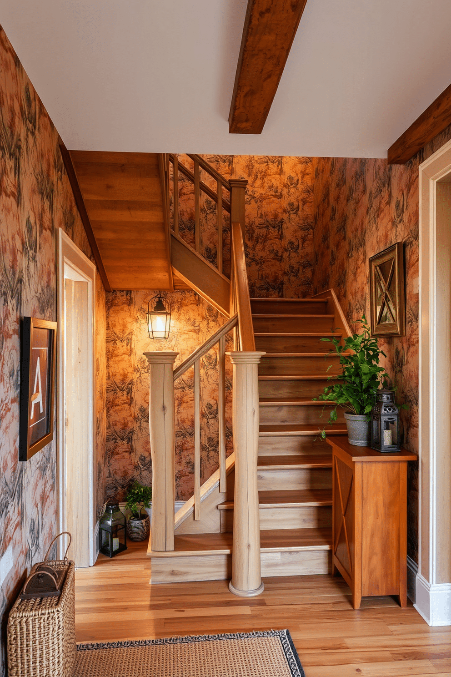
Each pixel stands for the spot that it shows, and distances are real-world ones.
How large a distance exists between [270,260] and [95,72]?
337cm

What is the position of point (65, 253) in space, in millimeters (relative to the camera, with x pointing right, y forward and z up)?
(-862, 2523, 460)

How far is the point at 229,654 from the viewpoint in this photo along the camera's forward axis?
81.0 inches

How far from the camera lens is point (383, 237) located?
2994mm

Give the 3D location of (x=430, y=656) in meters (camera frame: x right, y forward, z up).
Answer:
(0.90, 2.05, -1.39)

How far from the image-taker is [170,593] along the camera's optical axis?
2.60m

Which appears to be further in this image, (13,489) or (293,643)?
(293,643)

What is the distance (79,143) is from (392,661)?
2.84 meters

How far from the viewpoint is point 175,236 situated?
11.9 feet

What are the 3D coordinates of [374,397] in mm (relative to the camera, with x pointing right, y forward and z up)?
(820, 2578, -324)

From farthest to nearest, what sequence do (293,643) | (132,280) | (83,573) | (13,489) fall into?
(132,280)
(83,573)
(293,643)
(13,489)

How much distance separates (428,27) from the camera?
161cm

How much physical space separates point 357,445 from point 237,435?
2.17 feet

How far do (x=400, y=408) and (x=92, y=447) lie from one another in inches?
81.6

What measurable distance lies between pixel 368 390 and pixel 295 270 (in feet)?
8.89

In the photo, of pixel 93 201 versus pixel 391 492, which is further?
pixel 93 201

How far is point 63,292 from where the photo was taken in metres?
2.51

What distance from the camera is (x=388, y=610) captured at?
7.88ft

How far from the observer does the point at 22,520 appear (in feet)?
5.78

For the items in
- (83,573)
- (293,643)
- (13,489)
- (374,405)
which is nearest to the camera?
(13,489)

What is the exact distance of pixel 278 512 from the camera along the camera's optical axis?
2.89 meters

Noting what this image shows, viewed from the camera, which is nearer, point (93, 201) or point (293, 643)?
point (293, 643)

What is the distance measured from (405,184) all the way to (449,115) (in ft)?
2.04
